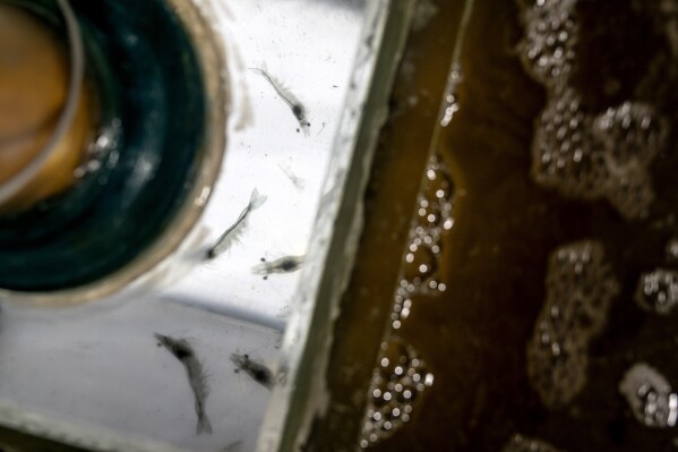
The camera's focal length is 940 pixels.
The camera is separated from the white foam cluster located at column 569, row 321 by 220 mm.
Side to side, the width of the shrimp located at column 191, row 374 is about 4 mm.
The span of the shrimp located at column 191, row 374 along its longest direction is 25 mm.
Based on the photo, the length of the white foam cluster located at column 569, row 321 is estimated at 40 mm.
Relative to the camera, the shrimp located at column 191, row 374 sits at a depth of 234 mm.
